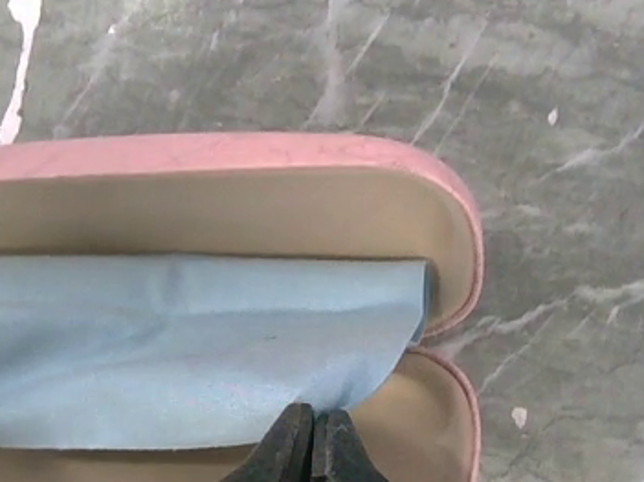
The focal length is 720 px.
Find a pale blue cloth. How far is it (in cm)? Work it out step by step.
Location: (24, 352)
Edges: (143, 257), (143, 448)
Apparent size = 448 − 257 = 191 px
Physical size ≈ 4.5 cm
Depth = focal length × physical size ÷ apparent size = 720 × 4.5 ÷ 191 = 17.0 cm
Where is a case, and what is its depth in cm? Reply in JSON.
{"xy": [338, 197], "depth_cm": 14.8}
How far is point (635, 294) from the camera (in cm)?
17.7
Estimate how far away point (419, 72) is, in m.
0.183
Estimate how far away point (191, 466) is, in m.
0.167
